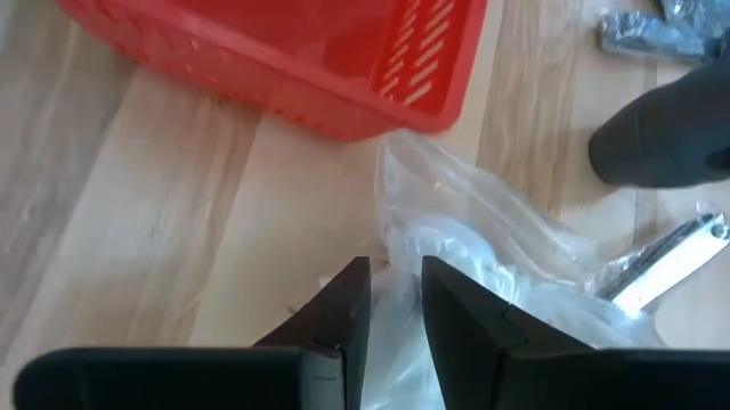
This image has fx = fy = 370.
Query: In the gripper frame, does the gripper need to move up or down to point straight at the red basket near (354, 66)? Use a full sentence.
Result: In the gripper's frame, the vertical direction toward the red basket near (354, 66) is up.
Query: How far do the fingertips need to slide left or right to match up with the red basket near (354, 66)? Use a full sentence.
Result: The arm's lateral step to align the jaws with the red basket is 1.6 cm to the left.
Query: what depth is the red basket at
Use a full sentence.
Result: The red basket sits 14.6 cm from the camera.
